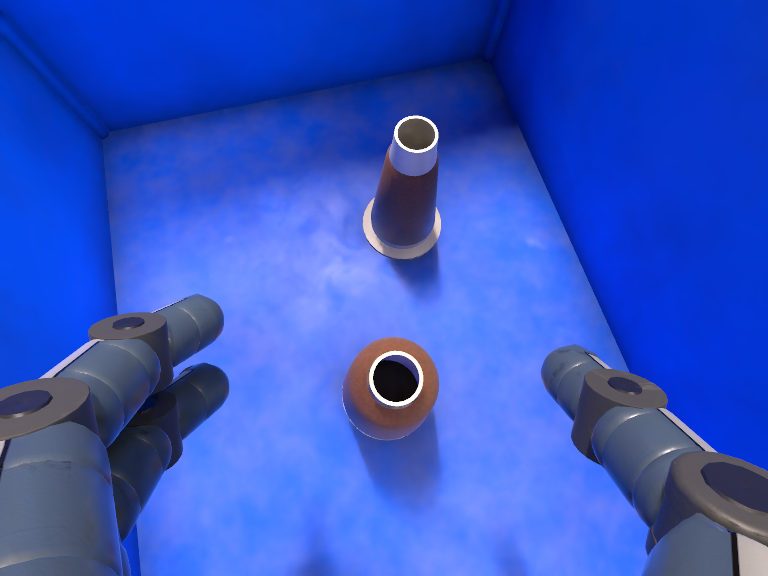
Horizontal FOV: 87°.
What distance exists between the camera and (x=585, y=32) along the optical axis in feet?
0.89

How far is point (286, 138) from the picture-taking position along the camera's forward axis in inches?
14.48

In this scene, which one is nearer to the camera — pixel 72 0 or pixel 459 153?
pixel 72 0

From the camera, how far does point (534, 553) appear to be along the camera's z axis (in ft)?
0.90

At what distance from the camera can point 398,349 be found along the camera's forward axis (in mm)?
207

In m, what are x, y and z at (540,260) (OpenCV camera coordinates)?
(0.130, -0.023, 0.339)

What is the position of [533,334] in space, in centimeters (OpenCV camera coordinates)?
(11.7, 3.6, 32.0)

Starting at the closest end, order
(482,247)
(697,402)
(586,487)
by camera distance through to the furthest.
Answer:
(697,402) → (586,487) → (482,247)

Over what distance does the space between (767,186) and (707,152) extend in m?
0.03

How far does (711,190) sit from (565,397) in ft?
0.58

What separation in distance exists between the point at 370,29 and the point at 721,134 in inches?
10.45

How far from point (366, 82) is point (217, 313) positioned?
0.34m

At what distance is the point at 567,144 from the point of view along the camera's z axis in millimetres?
317

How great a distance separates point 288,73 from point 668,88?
0.940 ft

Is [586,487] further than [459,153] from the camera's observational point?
No

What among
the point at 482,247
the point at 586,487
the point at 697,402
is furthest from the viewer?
the point at 482,247

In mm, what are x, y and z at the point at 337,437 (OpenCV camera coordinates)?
(-33, 107, 292)

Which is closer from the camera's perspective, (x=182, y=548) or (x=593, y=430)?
(x=593, y=430)

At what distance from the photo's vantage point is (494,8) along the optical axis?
1.161 ft

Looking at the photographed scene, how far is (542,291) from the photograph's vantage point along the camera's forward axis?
33.1cm

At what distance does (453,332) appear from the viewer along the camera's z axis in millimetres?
318

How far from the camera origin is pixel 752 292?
20.5cm

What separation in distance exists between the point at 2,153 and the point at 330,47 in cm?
24.2
